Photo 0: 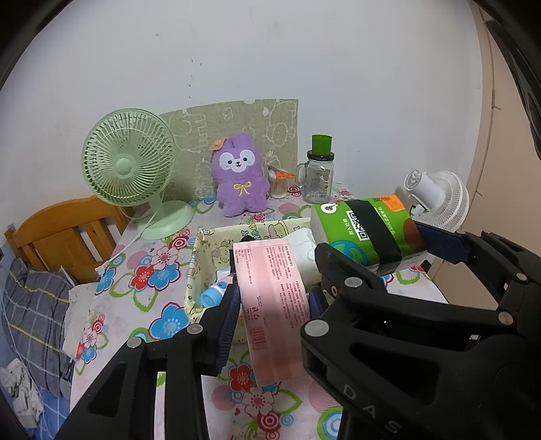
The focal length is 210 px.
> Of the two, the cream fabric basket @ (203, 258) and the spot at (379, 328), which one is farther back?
The cream fabric basket @ (203, 258).
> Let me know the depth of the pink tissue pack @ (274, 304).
11.3 centimetres.
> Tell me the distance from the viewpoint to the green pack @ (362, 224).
12.2 centimetres.
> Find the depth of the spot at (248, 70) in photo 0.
42.7 centimetres.
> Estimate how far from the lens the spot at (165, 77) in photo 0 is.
37.8 centimetres.
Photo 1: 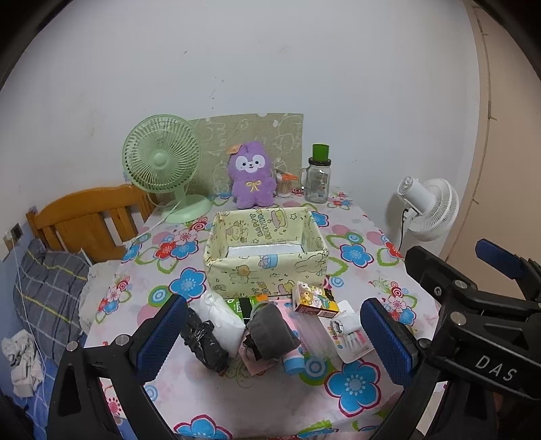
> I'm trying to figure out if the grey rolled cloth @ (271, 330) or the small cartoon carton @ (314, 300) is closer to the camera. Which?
The grey rolled cloth.
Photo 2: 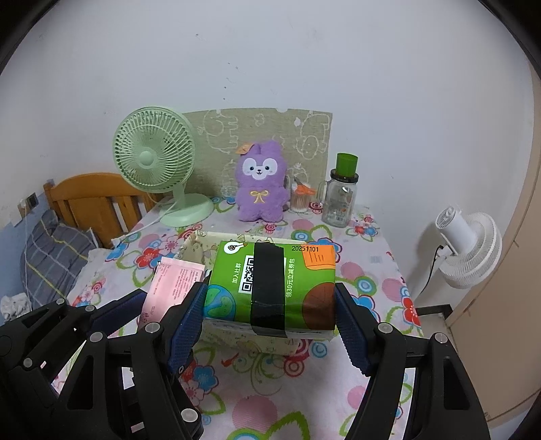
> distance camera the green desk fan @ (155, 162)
38.5 centimetres.
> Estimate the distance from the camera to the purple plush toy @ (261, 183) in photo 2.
51.3 centimetres.
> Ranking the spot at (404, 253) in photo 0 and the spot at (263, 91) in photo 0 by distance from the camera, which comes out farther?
The spot at (263, 91) in photo 0.
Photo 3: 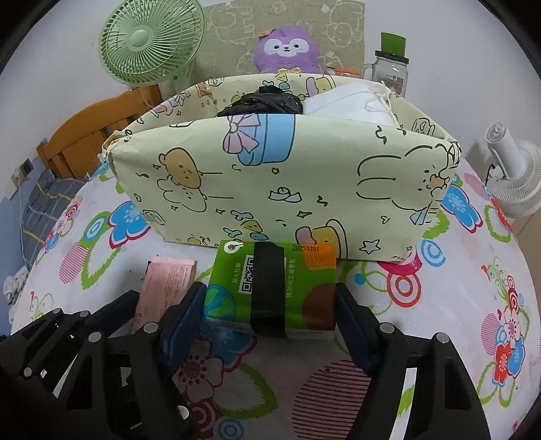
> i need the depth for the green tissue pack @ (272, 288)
10.7 centimetres.
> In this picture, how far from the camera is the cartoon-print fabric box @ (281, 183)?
8.9 centimetres.
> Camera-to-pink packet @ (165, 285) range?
13.2 centimetres.
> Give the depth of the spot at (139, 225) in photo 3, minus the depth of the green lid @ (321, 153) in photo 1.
-39.7 centimetres.
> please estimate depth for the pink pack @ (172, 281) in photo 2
13.8 centimetres.
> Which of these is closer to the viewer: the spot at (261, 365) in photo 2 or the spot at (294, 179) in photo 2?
The spot at (261, 365) in photo 2.
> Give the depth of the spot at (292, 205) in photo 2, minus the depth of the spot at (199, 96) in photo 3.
41.7 centimetres.
